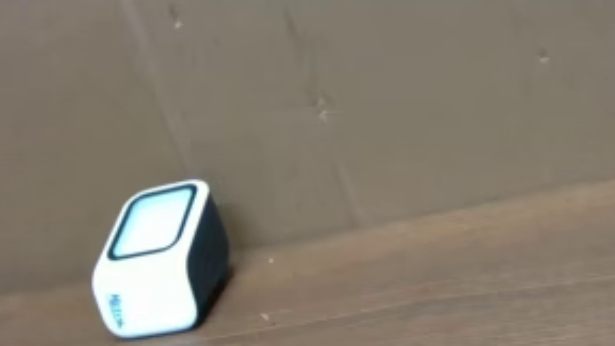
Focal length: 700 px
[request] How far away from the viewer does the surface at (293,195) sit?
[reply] roughly 26.4 inches
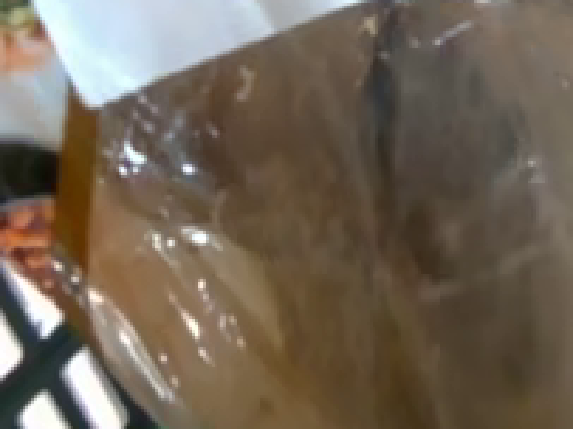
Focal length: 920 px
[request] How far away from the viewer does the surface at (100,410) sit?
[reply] roughly 10.5 inches
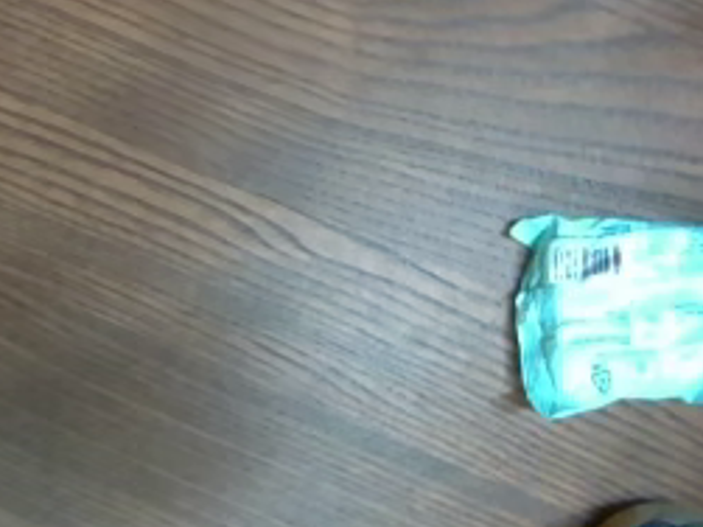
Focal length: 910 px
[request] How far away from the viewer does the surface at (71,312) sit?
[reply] roughly 14.4 inches
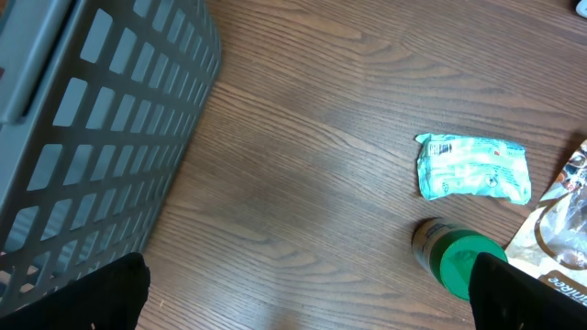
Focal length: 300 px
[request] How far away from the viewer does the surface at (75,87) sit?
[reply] roughly 5.8 inches
